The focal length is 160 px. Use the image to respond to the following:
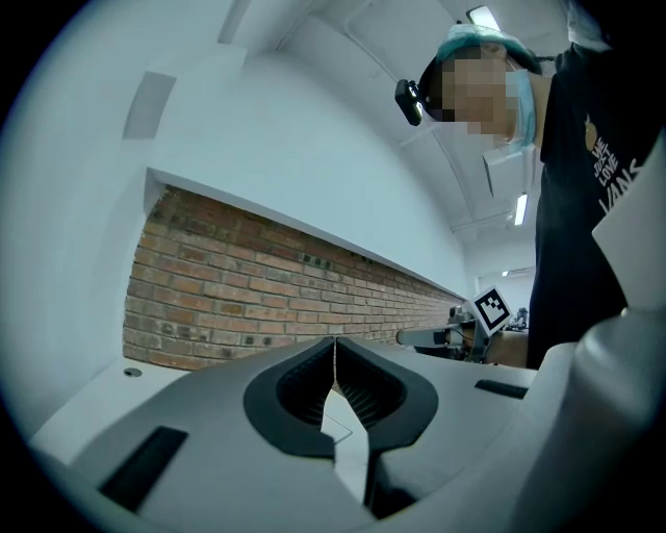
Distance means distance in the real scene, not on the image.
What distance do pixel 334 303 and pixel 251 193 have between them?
68.9 centimetres

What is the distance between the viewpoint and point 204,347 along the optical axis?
1.499 feet

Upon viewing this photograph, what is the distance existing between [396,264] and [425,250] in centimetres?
67.4

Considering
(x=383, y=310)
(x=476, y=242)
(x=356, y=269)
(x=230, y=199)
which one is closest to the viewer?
(x=230, y=199)

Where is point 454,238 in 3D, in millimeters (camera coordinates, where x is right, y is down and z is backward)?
(2710, -539, -3027)

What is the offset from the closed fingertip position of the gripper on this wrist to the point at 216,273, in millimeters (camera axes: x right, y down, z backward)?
(-473, -12, -433)

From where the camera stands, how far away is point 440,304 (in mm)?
2121

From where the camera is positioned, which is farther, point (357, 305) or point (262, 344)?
point (357, 305)

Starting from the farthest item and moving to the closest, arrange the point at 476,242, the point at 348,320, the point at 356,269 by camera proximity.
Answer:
the point at 476,242, the point at 356,269, the point at 348,320

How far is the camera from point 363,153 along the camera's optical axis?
111.1cm

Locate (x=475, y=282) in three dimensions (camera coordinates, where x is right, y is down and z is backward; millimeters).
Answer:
(3711, 523, -3311)

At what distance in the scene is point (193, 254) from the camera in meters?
0.493

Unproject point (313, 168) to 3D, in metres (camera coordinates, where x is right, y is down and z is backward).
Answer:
(-0.106, -0.500, -0.754)

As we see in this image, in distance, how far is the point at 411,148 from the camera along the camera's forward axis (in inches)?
72.05

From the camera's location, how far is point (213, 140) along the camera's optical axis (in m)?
0.441

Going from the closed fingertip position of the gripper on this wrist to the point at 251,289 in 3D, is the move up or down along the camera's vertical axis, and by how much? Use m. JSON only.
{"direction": "down", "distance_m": 0.062}

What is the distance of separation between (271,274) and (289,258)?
123 millimetres

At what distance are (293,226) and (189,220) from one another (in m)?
0.453

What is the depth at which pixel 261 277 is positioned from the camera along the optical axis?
2.159ft

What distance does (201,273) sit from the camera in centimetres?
50.6

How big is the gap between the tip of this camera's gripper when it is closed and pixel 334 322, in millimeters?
801

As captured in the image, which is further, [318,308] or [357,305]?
[357,305]

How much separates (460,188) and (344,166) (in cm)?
272.9

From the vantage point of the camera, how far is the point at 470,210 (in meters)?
2.683

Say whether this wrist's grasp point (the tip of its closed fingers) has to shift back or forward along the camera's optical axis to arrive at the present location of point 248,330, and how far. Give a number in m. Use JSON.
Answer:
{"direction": "forward", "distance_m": 0.468}

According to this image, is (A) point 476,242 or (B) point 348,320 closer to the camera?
(B) point 348,320

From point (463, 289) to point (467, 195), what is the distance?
2093 mm
